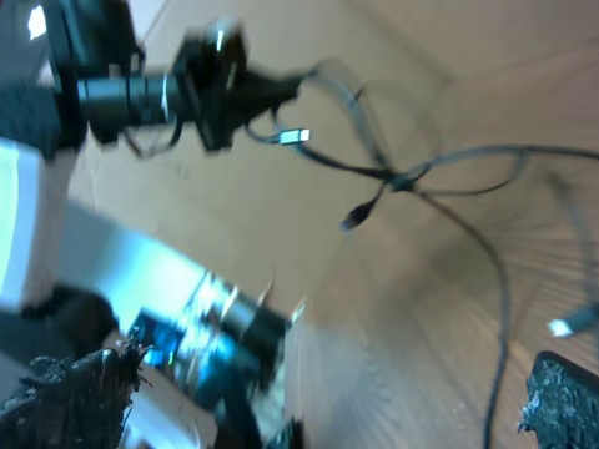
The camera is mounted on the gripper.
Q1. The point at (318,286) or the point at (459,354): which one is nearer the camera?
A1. The point at (459,354).

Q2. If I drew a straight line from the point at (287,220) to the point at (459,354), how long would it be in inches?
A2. 27.2 inches.

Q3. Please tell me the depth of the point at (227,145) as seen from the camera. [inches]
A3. 16.2 inches.

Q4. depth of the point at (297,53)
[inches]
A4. 39.5 inches.

